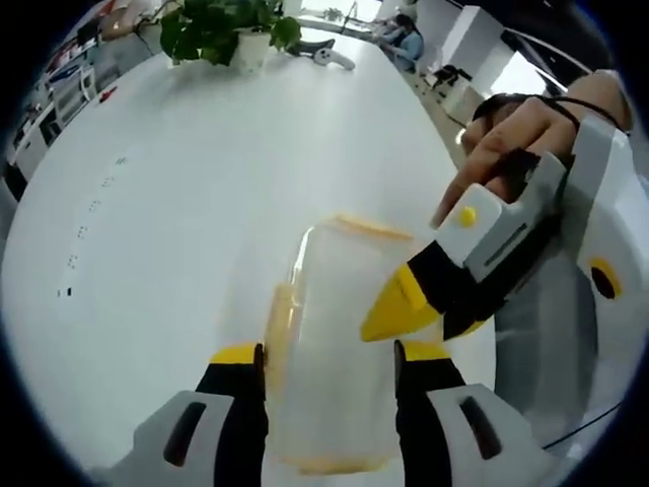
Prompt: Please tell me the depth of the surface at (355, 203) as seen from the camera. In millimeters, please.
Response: 261mm.

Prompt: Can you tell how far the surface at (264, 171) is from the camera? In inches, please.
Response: 9.8in.

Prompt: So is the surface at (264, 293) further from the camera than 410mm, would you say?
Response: No.

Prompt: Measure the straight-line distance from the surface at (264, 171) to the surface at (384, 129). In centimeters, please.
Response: 26.3cm.

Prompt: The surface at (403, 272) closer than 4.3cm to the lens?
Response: No.

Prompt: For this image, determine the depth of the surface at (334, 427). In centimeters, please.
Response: 14.5cm.

